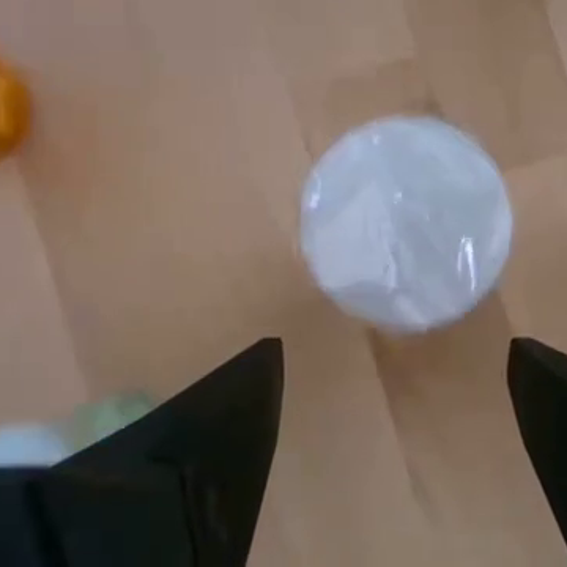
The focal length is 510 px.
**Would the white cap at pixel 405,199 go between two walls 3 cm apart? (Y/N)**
N

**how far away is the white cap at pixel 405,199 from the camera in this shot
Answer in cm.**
10.7

